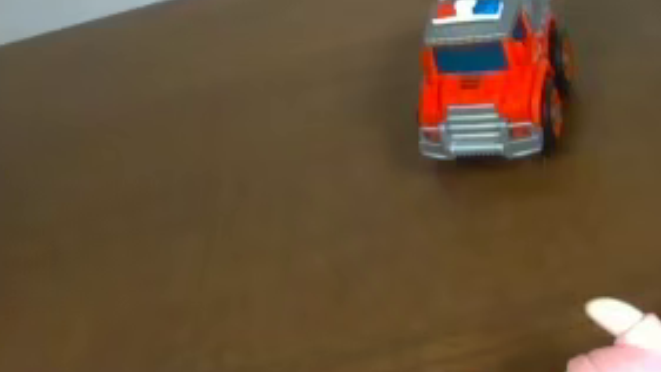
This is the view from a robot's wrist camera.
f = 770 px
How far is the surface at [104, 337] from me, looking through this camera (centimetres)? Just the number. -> 35.3
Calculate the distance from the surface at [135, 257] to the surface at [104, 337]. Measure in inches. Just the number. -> 1.9
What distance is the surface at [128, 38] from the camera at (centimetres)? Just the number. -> 59.5
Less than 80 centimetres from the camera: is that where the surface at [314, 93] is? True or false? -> true
